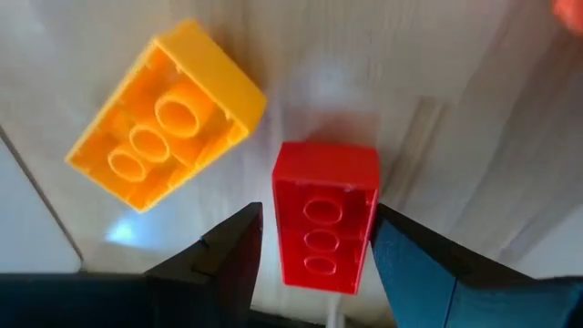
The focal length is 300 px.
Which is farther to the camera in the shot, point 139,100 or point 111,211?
point 111,211

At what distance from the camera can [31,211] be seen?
0.163 m

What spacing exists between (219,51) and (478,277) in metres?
0.084

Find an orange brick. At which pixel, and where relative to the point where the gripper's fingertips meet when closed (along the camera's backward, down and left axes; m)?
(168,114), offset (0.028, -0.033, 0.045)

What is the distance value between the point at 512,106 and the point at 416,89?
28 mm

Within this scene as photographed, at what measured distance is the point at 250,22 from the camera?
83 mm

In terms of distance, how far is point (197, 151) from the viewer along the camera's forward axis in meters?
0.090

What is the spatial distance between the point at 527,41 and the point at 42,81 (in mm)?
156

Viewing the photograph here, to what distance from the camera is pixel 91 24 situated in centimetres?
9.1

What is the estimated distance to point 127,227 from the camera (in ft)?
0.531

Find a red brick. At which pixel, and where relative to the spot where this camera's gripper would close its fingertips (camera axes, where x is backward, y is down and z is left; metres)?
(323,223), offset (0.014, -0.001, 0.000)

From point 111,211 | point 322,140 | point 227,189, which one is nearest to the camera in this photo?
point 322,140

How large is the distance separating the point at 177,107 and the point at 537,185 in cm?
12.0

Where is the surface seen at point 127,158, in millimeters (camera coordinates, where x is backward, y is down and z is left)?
(-97, -3, 55)

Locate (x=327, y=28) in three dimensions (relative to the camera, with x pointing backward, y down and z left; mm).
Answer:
(-81, -38, -9)

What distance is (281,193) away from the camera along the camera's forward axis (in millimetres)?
93

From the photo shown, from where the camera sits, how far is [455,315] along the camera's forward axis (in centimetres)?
6.2

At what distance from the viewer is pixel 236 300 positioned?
70mm

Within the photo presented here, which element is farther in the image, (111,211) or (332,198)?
(111,211)
